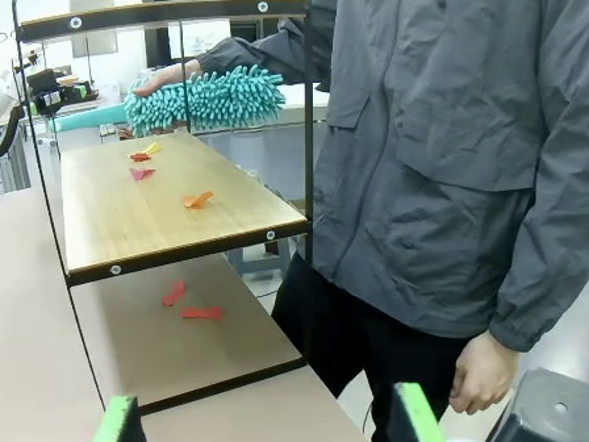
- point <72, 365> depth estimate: 456 mm
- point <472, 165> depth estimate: 452 mm
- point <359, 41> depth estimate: 537 mm
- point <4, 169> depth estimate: 2094 mm
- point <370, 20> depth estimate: 516 mm
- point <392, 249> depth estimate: 536 mm
